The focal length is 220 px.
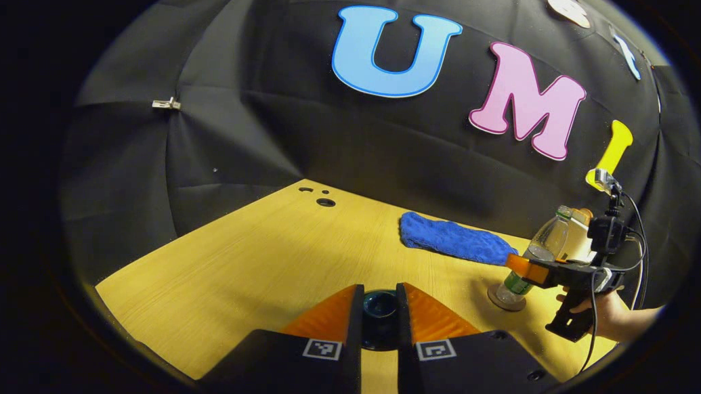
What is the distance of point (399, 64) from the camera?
0.441m

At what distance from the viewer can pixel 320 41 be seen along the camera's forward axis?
44.8 centimetres

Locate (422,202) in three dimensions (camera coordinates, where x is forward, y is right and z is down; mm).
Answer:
(630, 221, 19)

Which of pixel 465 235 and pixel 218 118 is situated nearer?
pixel 465 235

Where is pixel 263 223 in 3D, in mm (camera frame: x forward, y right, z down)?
(424, -183, 63)

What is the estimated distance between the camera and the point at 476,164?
516 mm

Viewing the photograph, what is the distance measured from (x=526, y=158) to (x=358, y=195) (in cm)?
54.4

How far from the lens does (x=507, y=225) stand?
57.3 cm

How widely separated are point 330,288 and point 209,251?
206 millimetres

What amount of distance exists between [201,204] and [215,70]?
51.4cm

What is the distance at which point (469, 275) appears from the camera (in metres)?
0.367

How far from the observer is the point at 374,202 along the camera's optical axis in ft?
2.219

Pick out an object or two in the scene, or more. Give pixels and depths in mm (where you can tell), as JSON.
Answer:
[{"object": "teacup lid", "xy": [378, 311], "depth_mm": 120}, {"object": "wooden table", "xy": [247, 258], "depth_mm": 306}, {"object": "blue cloth", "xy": [452, 242], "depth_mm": 462}, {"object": "clear water bottle", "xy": [546, 242]}, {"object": "round brown coaster", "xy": [507, 307], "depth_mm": 257}]

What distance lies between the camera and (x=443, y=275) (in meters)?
0.363

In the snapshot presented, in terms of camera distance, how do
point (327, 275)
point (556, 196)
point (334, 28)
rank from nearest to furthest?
point (327, 275)
point (334, 28)
point (556, 196)

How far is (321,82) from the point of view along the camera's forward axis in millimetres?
517

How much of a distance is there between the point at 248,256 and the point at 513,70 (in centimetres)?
76.4

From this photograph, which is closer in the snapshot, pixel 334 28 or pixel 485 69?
pixel 485 69
